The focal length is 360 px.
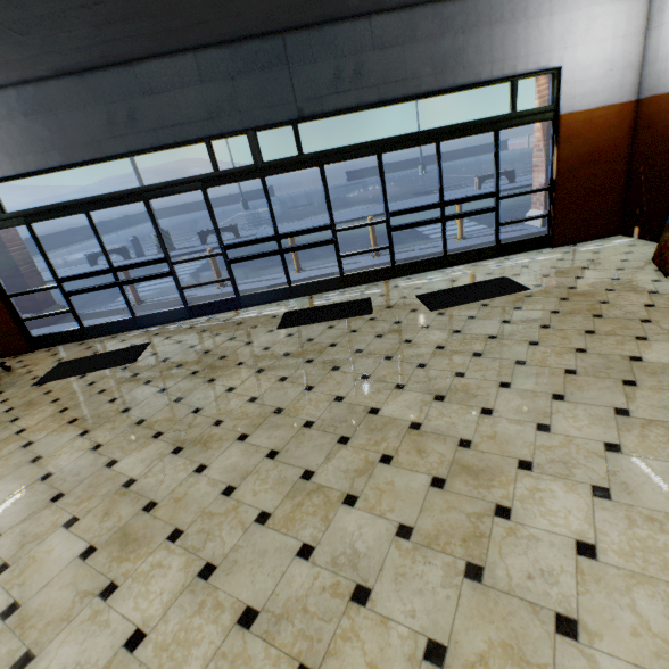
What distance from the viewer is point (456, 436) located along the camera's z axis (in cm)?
290

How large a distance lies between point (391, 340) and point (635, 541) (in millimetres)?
3026

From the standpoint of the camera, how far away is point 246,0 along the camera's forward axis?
416 centimetres

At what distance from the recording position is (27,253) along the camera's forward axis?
8537mm

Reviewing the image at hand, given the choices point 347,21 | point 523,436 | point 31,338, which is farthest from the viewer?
point 31,338

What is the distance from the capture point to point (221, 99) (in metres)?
5.56

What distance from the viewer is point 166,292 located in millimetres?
10035

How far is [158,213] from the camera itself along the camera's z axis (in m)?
55.2

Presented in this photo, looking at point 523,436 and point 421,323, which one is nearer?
point 523,436

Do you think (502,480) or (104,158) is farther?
(104,158)

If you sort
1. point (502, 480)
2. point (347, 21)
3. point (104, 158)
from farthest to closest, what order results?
1. point (104, 158)
2. point (347, 21)
3. point (502, 480)

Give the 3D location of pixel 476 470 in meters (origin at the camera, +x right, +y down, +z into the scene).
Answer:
(1.01, 0.97, 2.57)

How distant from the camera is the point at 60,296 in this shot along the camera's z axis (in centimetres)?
1256

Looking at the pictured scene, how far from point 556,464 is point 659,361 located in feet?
5.73

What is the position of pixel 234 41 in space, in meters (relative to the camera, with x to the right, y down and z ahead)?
(-1.43, -4.24, 5.27)

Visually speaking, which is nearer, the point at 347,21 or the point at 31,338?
the point at 347,21

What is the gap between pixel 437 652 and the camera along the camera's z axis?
170 centimetres

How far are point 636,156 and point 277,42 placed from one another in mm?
6148

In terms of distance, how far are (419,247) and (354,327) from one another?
4466mm

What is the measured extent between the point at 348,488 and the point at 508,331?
2.78 meters

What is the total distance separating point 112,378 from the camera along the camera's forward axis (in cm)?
527

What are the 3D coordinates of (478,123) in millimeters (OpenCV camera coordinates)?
(2387, -3489, 5906)

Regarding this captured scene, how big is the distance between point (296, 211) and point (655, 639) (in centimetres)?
2633
